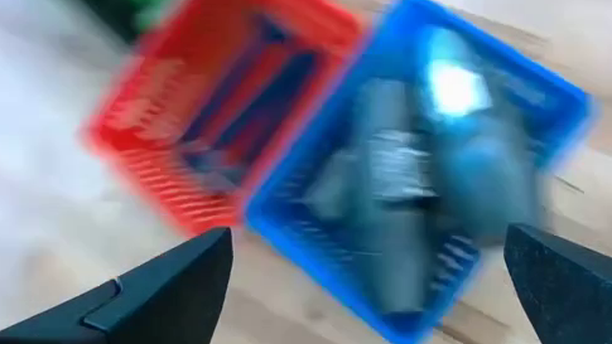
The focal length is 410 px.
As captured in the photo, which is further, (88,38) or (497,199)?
(88,38)

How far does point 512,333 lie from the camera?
23.0cm

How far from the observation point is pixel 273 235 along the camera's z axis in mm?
223

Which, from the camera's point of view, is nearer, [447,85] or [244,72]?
[447,85]

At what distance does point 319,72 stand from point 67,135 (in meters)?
0.208

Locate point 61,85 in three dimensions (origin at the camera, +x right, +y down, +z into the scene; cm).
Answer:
(-19.5, -7.0, 34.6)

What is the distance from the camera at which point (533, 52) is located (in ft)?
0.822

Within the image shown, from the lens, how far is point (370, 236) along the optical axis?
0.192m

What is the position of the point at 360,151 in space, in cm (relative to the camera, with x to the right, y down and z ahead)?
(2.7, -1.0, 19.9)

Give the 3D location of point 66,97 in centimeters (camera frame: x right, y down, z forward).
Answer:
(-18.9, -5.9, 34.2)

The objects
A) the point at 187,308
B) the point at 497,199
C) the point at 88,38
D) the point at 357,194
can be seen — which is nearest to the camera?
the point at 187,308

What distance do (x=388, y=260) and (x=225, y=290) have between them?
0.342 ft

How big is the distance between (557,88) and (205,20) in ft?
0.704

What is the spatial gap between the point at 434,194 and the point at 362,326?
0.374ft

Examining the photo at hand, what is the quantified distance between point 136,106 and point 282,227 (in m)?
0.128

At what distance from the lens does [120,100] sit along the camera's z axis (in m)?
0.265

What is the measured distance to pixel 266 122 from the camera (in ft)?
0.930

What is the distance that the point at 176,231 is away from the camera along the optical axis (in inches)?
11.80

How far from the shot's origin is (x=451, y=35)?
8.16 inches

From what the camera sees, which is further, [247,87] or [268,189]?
[247,87]

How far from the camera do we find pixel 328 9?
23.2 cm

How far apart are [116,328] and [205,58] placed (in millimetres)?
257

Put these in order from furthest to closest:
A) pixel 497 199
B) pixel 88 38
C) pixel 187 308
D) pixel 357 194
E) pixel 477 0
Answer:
pixel 88 38
pixel 477 0
pixel 357 194
pixel 497 199
pixel 187 308
